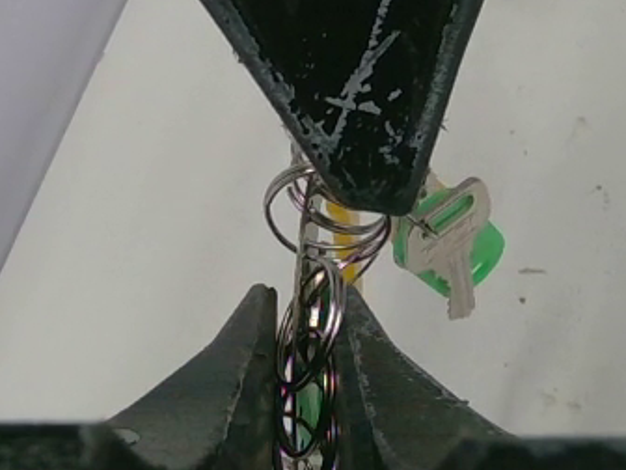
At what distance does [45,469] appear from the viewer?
33 millimetres

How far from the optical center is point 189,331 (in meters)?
0.521

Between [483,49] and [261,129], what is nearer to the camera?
[483,49]

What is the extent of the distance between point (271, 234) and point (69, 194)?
23.8 centimetres

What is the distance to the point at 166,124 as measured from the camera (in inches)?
23.88

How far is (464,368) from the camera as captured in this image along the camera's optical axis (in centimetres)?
40.1

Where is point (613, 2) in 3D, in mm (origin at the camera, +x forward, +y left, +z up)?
(419, -175, 135)

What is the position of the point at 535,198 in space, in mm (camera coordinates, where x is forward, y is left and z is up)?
(409, -125, 20)

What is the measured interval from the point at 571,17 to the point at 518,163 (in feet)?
0.313

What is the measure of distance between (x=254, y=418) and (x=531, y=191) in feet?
1.156

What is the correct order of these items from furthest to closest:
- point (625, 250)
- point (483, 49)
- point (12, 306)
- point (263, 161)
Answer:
point (12, 306), point (263, 161), point (483, 49), point (625, 250)

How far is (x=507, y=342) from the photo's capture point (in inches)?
15.46

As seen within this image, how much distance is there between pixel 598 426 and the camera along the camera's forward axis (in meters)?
0.356

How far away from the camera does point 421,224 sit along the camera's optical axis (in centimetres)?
16.2

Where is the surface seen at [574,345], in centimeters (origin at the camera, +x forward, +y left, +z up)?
(37.3, -13.3, -5.6)

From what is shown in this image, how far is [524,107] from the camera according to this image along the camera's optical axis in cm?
43.0

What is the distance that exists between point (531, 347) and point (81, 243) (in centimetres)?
39.3

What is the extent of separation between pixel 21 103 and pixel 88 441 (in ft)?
2.302

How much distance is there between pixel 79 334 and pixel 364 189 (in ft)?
1.691

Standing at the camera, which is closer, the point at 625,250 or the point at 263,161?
the point at 625,250

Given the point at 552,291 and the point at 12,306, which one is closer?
the point at 552,291

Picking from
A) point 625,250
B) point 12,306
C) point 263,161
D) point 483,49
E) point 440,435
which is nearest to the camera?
point 440,435

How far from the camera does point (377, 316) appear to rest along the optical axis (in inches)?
17.36
